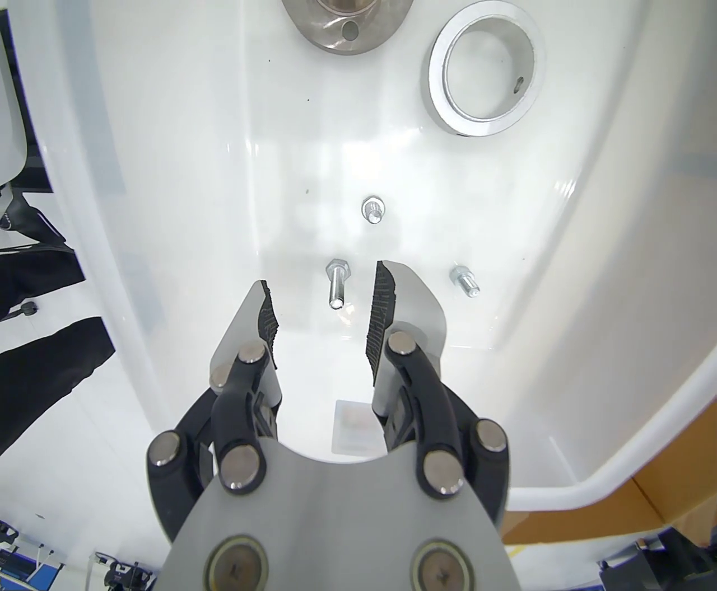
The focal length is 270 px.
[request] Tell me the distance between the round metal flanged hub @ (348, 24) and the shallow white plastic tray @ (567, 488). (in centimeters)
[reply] About 22.7 cm
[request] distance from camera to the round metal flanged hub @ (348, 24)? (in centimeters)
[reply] About 10.2 cm
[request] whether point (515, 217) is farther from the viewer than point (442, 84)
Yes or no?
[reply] Yes
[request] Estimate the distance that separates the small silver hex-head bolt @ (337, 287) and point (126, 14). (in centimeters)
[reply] About 16.0 cm
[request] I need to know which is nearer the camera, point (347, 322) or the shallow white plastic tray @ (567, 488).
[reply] The shallow white plastic tray @ (567, 488)
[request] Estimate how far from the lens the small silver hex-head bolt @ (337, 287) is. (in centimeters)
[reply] About 15.0 cm
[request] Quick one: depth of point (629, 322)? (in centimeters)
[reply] About 13.9 cm
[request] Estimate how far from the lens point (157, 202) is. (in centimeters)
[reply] About 15.3 cm
